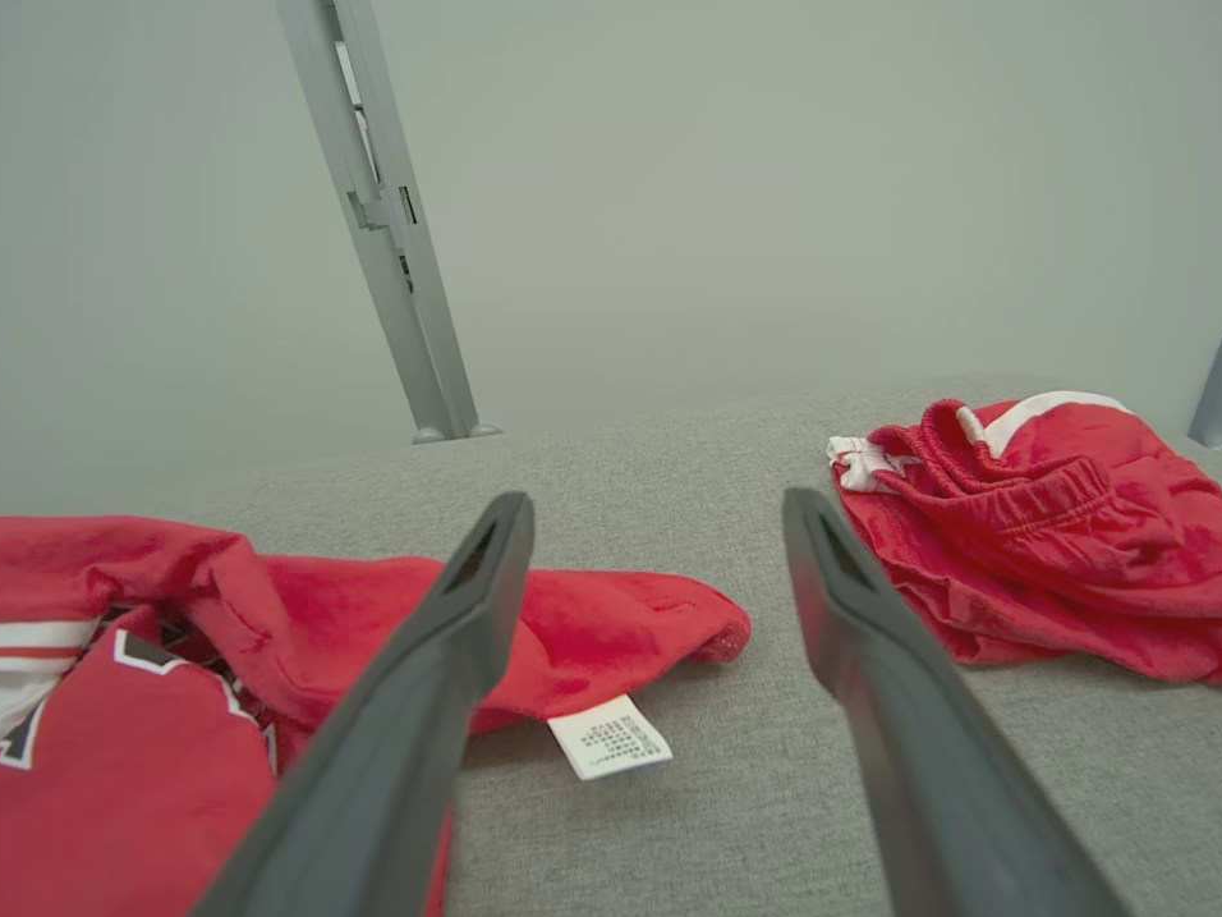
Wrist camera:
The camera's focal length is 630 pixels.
After spinning the image a half circle, would the red cloth near (92, 822) lie left or right of centre?
right
Which vertical rule-of-thirds line is the garment near (1059, 539) farther from: left or right?
left
